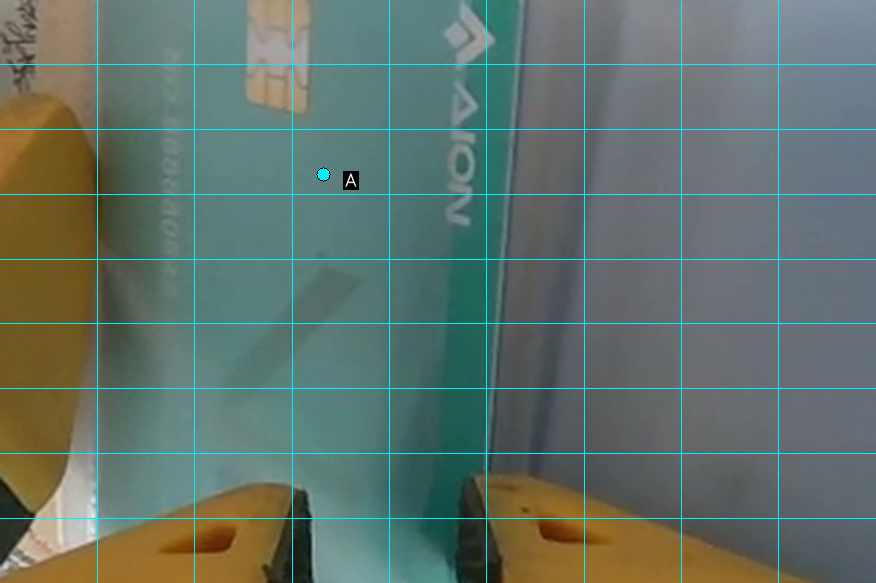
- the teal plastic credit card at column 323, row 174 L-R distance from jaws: left by 0.6 cm
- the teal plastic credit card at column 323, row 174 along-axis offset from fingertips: 2.3 cm
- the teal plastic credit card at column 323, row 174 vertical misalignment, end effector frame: up by 2.4 cm
